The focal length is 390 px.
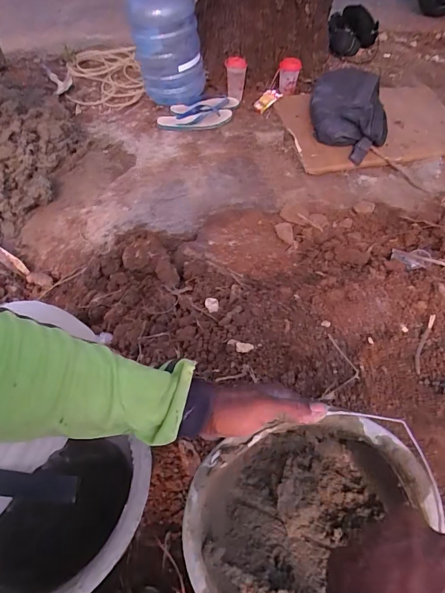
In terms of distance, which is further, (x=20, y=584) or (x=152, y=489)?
(x=152, y=489)

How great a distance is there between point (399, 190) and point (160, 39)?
42.14 inches

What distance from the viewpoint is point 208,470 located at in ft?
1.318

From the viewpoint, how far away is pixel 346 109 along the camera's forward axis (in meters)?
1.421

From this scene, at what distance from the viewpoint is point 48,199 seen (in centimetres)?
125.5

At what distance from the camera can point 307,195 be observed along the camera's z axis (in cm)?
140.7

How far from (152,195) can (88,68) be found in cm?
110.8

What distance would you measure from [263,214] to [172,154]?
1.485 ft

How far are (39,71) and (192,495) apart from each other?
2176mm

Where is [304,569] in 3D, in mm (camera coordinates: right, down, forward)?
(94, 311, 450)

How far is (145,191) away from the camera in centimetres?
133.9

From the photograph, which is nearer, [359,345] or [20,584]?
[20,584]

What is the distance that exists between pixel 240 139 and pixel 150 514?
1.301 meters

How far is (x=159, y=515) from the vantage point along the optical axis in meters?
0.588

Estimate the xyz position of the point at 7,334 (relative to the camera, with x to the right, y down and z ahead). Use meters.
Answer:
(-0.174, 0.031, 0.318)

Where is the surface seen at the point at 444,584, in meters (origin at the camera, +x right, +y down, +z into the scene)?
(0.132, 0.171, 0.234)

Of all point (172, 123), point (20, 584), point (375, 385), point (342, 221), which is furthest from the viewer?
point (172, 123)

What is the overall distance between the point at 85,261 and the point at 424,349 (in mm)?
876

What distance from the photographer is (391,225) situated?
1185mm

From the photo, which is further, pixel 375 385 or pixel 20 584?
pixel 375 385

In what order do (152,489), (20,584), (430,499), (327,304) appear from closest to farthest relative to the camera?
(430,499) < (20,584) < (152,489) < (327,304)

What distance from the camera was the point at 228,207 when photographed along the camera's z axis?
4.270 ft

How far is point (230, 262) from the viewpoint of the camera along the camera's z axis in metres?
1.051
